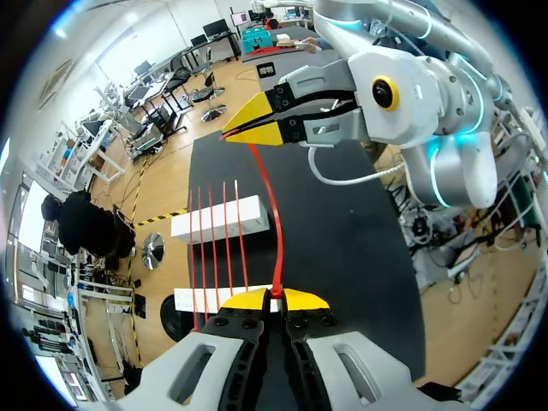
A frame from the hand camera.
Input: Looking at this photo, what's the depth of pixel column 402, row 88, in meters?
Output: 0.08 m, roughly.
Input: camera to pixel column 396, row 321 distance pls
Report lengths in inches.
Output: Looks like 14 in.
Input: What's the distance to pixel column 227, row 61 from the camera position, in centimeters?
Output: About 317 cm.
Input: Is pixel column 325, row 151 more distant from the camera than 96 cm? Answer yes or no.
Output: no
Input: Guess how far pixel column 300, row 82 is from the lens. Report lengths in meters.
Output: Close to 0.12 m.
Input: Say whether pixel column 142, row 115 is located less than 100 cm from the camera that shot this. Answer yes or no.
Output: no
